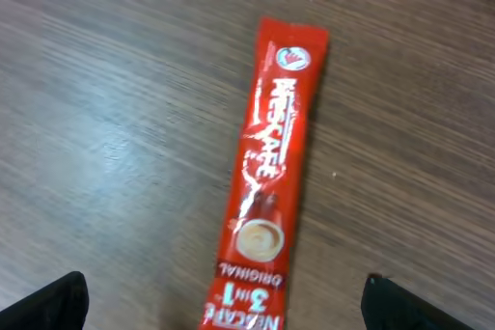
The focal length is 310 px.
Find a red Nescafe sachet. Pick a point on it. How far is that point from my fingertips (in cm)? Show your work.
Where the fingertips would meet: pixel (224, 288), depth: about 9.5 cm
Red Nescafe sachet: pixel (266, 194), depth: about 13.3 cm
Ahead = object depth - fingertip depth = 13.3 - 9.5 = 3.8 cm
Right of the fingertips: about 1.8 cm
Down from the fingertips: about -2.6 cm
Distance = sqrt(ahead^2 + right^2 + down^2) = sqrt(3.8^2 + 1.8^2 + (-2.6)^2) = 4.9 cm
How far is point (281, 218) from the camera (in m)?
0.13
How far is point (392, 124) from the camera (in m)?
0.15
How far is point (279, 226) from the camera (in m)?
0.13
